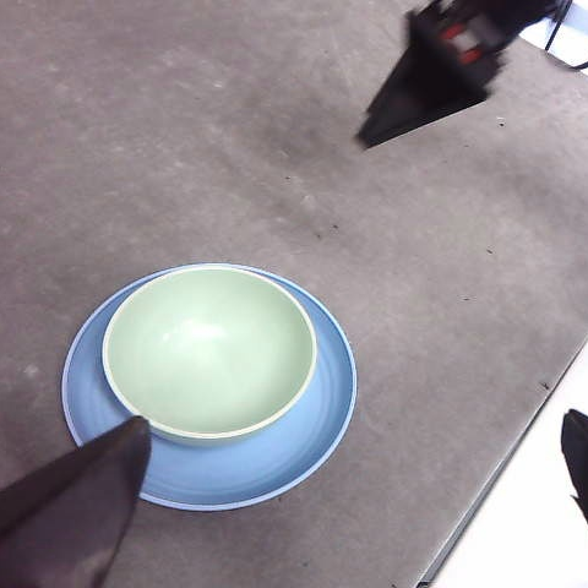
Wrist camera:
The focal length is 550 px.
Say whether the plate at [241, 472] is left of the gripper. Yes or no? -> Yes.
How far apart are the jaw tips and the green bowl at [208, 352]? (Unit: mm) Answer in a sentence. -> The distance from the fingertips to the green bowl is 324 mm.
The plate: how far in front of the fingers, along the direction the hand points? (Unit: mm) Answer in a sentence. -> To be level with the plate, the gripper must still advance 204 mm.
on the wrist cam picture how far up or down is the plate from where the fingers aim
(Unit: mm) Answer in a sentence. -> On the wrist cam picture, the plate is away from where the fingers aim, vertically, by 172 mm down.
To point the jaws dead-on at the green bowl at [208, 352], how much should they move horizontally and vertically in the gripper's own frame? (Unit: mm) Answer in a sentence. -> To center the green bowl at [208, 352] on the tool axis, the gripper moves 115 mm left and 119 mm down.
